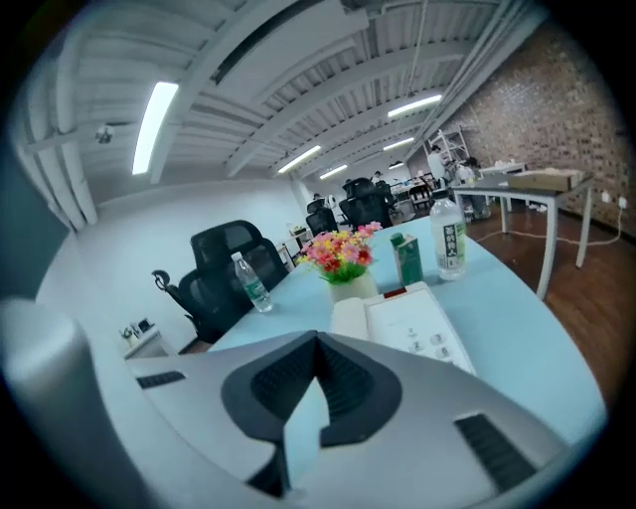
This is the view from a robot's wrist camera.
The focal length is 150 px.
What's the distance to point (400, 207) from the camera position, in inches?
about 153.9 inches

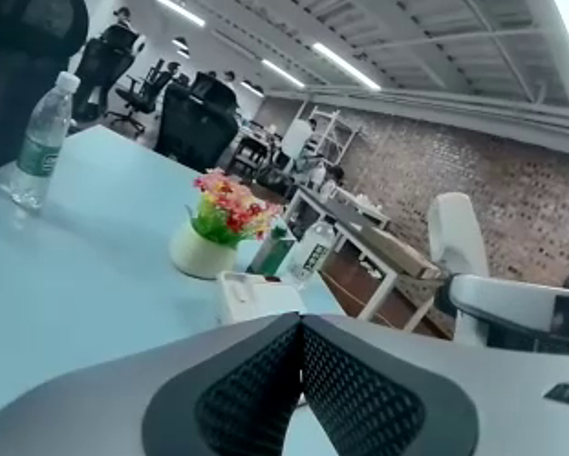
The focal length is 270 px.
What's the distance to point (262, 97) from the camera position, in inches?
about 183.0 inches

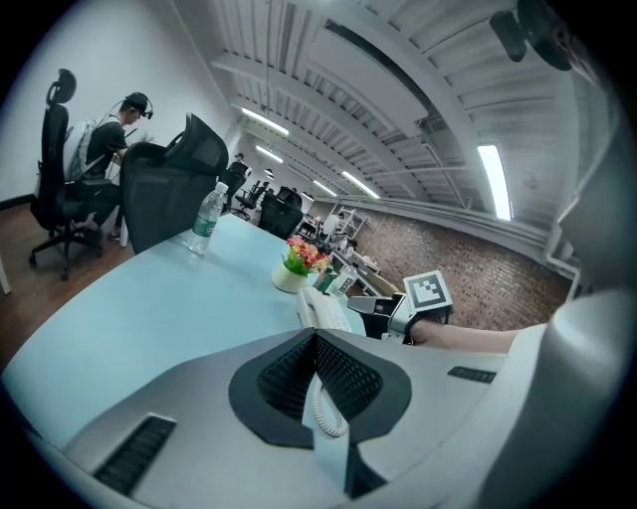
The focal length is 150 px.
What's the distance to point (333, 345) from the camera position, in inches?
about 3.2 inches

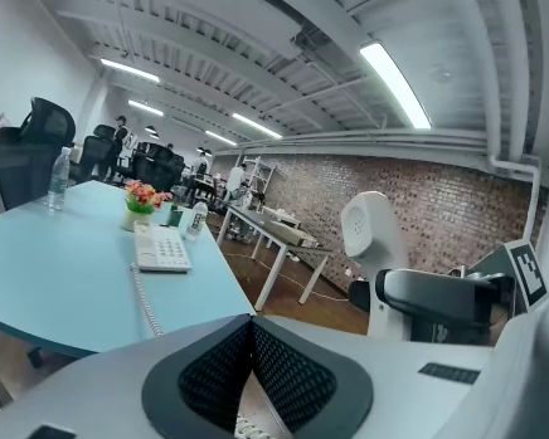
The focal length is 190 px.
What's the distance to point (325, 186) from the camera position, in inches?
about 142.4 inches

